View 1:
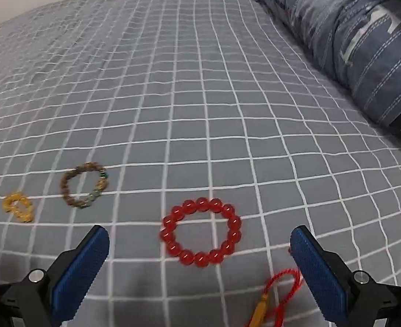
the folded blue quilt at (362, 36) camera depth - 26.3 cm
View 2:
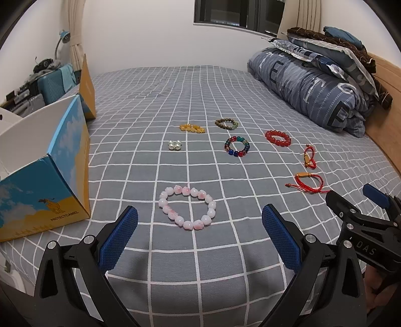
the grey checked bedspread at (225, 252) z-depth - 14.8 cm
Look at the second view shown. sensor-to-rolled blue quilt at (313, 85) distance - 45.8 cm
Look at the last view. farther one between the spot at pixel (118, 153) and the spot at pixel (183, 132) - the spot at pixel (183, 132)
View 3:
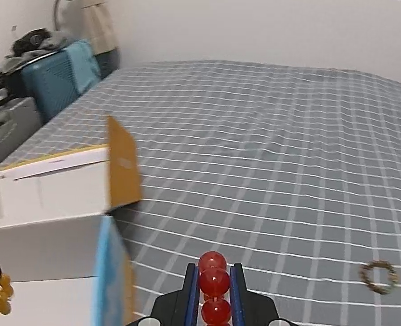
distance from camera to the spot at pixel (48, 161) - 52.1 cm
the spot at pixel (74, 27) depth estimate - 120.6 cm
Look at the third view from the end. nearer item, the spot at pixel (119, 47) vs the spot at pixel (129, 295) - the spot at pixel (129, 295)
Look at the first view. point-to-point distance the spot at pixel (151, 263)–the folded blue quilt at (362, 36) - 44.3 cm
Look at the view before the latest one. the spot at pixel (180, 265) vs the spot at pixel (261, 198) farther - the spot at pixel (261, 198)
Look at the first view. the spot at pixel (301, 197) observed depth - 22.6 cm
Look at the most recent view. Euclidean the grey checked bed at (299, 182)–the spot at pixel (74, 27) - 133.1 cm
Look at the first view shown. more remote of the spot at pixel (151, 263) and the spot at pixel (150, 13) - the spot at pixel (150, 13)
